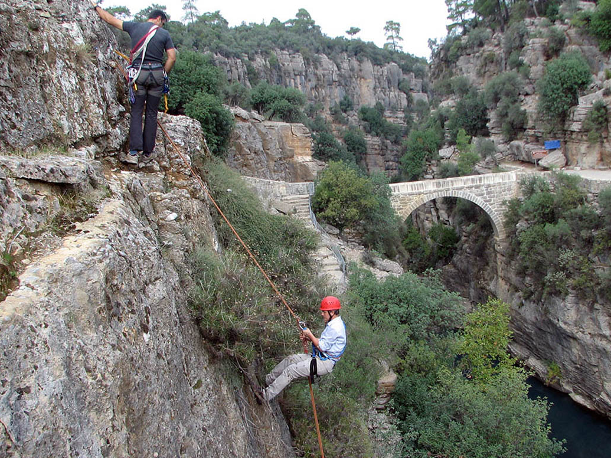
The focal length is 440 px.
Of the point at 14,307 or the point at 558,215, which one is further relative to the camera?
the point at 558,215

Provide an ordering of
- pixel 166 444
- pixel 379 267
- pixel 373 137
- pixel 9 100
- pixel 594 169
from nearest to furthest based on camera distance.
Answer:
pixel 166 444 → pixel 9 100 → pixel 379 267 → pixel 594 169 → pixel 373 137

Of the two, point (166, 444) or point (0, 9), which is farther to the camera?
point (0, 9)

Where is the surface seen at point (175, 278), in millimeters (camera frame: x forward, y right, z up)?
(4187, -1229, -467)

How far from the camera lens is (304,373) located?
4.60 m

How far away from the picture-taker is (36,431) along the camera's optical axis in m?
2.16

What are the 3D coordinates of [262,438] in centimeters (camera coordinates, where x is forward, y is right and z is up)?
(455, -44, -216)

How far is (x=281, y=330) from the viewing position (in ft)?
15.8

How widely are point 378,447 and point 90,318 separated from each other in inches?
271

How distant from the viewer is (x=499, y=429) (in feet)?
33.0

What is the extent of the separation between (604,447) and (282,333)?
14.8m

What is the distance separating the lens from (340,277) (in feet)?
41.3

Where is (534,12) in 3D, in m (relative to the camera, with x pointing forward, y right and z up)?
(30.50, 15.88, 15.00)

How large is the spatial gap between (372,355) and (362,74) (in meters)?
54.6

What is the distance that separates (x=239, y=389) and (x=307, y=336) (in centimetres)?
87

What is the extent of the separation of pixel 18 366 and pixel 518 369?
545 inches

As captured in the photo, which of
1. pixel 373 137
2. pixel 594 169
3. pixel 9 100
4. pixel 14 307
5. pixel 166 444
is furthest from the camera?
pixel 373 137

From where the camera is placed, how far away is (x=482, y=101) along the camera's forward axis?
28819 millimetres

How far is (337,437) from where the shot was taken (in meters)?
6.25

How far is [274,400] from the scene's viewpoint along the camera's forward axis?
5.44m

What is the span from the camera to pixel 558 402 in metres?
16.3

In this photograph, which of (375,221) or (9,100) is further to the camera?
(375,221)

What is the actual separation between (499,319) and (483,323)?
0.55 metres
